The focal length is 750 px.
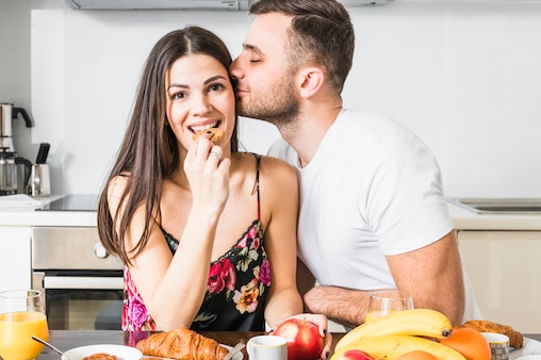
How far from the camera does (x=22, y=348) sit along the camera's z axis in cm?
126

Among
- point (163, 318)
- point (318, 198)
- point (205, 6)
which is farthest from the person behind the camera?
point (205, 6)

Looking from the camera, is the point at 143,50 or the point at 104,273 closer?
the point at 104,273

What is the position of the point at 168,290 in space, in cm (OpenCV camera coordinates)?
(-21, 23, 154)

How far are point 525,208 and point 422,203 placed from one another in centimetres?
163

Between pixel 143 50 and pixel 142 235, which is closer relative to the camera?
pixel 142 235

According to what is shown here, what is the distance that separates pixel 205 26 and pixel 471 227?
4.67ft

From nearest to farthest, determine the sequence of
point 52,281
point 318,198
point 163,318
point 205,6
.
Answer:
1. point 163,318
2. point 318,198
3. point 52,281
4. point 205,6

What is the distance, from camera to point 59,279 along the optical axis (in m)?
2.63

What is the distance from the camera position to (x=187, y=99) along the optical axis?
176 centimetres

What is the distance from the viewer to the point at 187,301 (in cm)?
154

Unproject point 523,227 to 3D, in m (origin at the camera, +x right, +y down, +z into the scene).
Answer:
(0.89, 0.17, 2.63)

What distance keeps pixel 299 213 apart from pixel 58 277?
111cm

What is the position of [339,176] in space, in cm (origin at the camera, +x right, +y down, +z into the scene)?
(17, -1, 182)

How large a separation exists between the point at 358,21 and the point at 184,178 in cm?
161

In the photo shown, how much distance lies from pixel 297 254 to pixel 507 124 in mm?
1650

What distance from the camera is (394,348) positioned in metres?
1.13

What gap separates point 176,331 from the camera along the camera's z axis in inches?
50.6

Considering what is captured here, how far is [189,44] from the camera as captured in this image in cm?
177

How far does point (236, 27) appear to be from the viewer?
322 cm

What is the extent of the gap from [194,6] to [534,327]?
5.99ft

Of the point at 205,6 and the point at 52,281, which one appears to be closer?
the point at 52,281

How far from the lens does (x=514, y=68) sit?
10.6 feet
